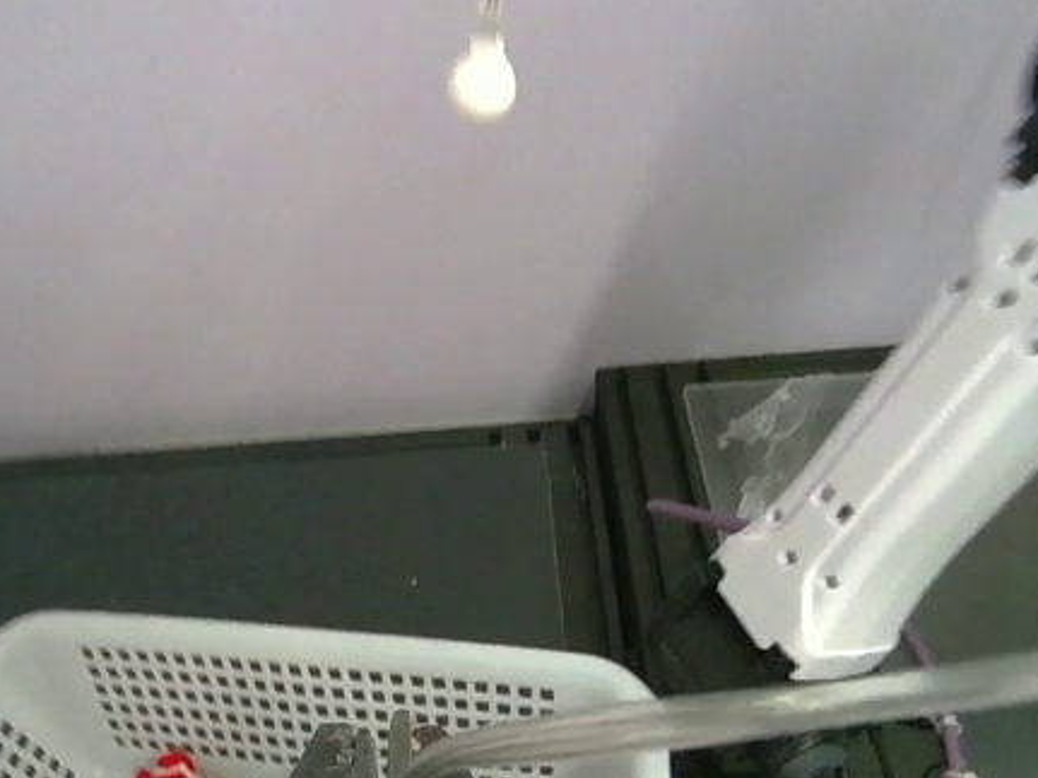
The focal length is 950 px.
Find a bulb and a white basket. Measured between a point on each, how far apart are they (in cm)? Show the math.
Bulb: at (485, 73), depth ≈ 55.3 cm
White basket: at (68, 699), depth ≈ 51.4 cm
Offset in the image plane ≈ 42.5 cm
Depth offset = 55.3 − 51.4 = 3.9 cm
Total distance = √(offset in the image plane² + depth offset²) = √(42.5² + 3.9²) = 42.7 cm
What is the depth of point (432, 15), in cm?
53.0
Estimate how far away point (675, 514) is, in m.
0.59
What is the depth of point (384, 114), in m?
0.57
